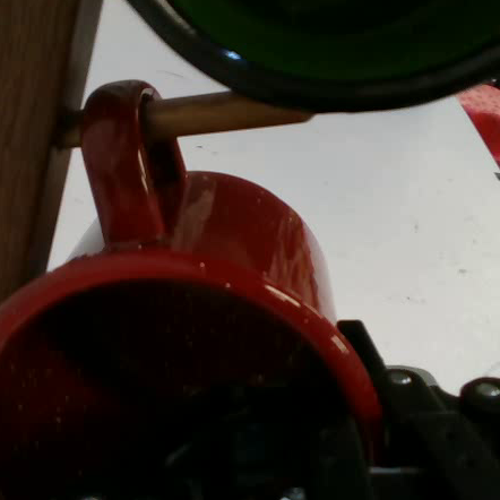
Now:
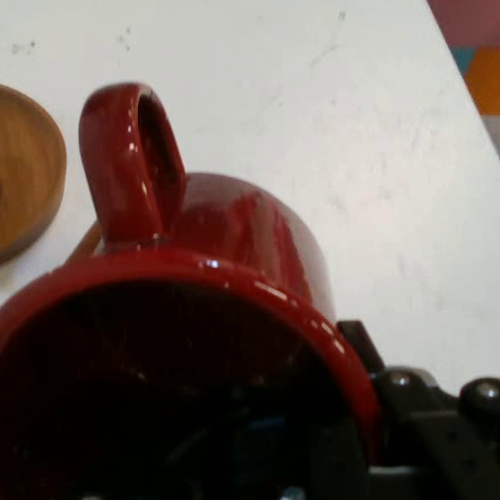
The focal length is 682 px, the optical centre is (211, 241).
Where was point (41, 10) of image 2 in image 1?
hidden
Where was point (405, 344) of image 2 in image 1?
out of view
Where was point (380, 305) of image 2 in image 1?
out of view
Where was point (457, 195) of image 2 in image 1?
out of view
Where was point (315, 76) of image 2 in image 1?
hidden
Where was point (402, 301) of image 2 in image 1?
out of view
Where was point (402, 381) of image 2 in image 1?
on the gripper
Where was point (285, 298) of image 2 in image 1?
moved
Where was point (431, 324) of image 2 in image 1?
out of view
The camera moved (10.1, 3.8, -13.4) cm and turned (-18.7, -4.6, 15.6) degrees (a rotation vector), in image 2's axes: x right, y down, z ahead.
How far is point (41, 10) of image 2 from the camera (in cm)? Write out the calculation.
In image 1: hidden, so can't triangulate
Depth by eye ~ 51.8 cm
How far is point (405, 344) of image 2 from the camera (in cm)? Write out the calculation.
In image 1: out of view, so can't triangulate
Depth by eye ~ 35.2 cm
